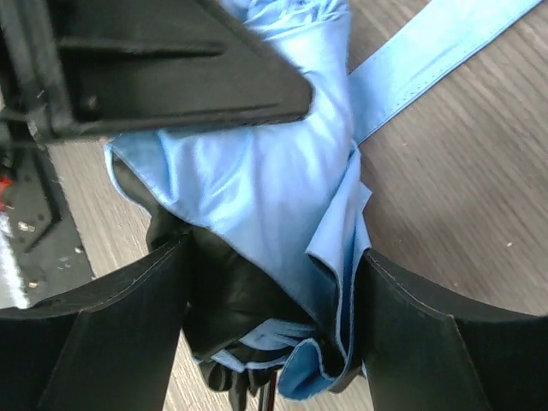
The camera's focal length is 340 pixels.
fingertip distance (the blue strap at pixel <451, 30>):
12.0 cm
